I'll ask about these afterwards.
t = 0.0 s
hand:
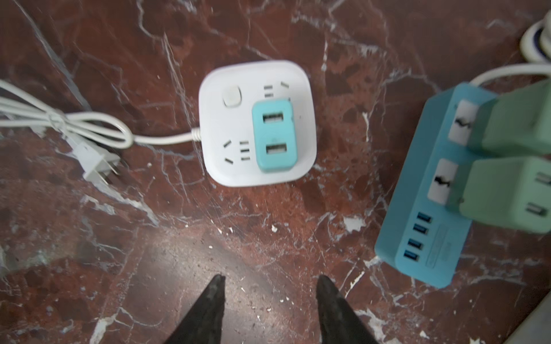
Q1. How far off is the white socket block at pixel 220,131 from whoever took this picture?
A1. 16.7 cm

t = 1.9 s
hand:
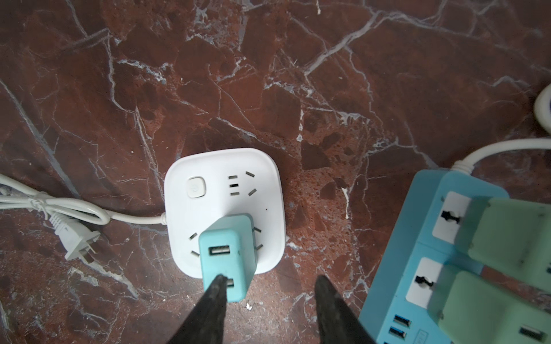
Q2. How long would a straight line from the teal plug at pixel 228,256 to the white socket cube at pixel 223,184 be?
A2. 6.1 cm

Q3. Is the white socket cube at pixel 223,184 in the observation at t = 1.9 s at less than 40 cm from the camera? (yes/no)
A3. yes

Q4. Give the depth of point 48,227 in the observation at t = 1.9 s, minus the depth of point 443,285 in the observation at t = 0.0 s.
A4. 5.0 cm

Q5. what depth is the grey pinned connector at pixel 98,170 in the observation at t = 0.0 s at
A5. 18.4 cm

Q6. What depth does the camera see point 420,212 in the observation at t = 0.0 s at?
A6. 16.1 cm

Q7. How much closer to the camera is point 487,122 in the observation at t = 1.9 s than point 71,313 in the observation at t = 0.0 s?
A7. 2.5 cm

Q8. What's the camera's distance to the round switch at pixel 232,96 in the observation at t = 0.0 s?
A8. 16.7 cm

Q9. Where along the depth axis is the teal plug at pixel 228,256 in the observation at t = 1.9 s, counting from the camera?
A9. 11.2 cm

